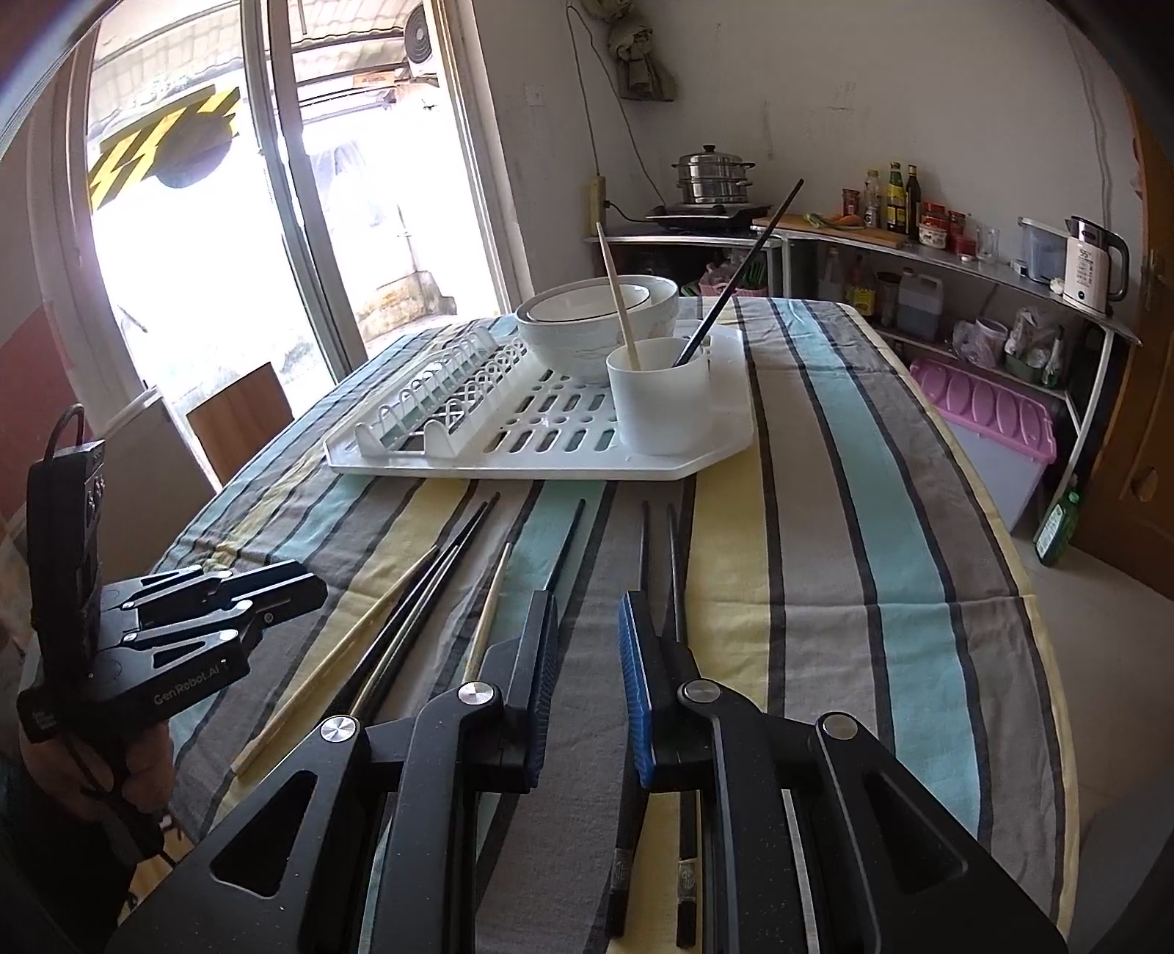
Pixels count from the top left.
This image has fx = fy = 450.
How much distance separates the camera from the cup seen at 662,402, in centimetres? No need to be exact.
28 centimetres

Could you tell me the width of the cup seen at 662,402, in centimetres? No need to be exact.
6 centimetres

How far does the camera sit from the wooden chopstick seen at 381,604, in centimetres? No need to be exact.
25 centimetres

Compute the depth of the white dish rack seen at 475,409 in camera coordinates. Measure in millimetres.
381 millimetres

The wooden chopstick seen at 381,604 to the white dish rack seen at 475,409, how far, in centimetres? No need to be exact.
20 centimetres

